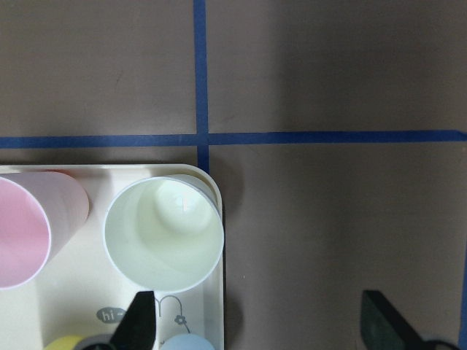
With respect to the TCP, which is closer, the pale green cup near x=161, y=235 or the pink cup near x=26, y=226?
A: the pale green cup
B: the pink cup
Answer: A
